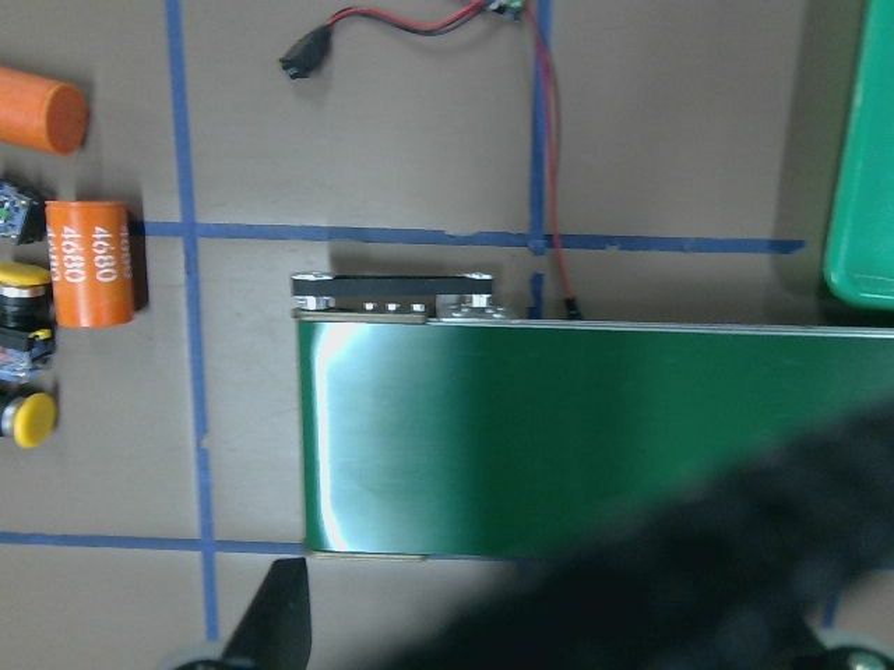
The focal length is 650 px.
Image-frame direction for moving the yellow-capped button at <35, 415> into line with the gripper: left or right?
[A] left
[B] right

B

Relative to the orange cylinder at <88, 236>, how far left/right, up/down and forward/back is the yellow-capped button at <35, 415>, using the camera's directions?
[A] left by 62 millimeters; down by 118 millimeters; forward by 45 millimeters
[B] right by 62 millimeters; up by 118 millimeters; forward by 45 millimeters
[C] left by 62 millimeters; up by 118 millimeters; forward by 45 millimeters
[D] right by 62 millimeters; down by 118 millimeters; forward by 45 millimeters

A

